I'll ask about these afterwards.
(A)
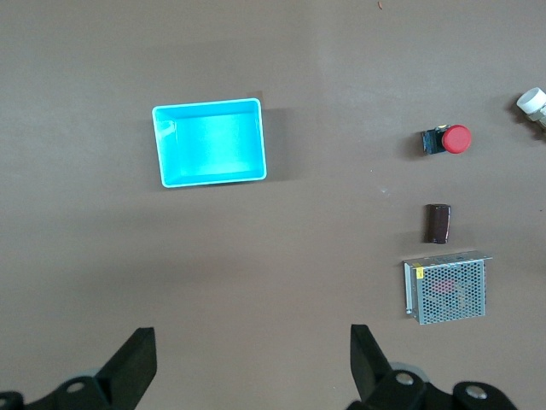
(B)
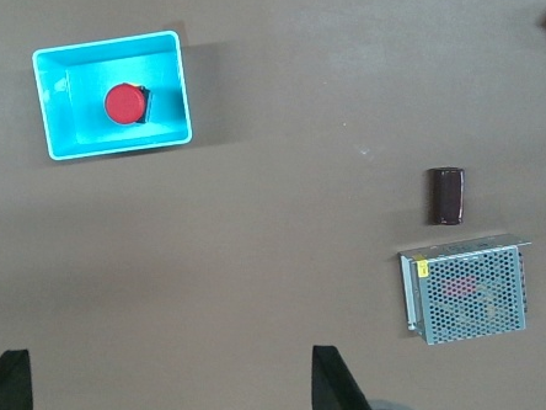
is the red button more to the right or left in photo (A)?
right
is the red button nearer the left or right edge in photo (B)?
left
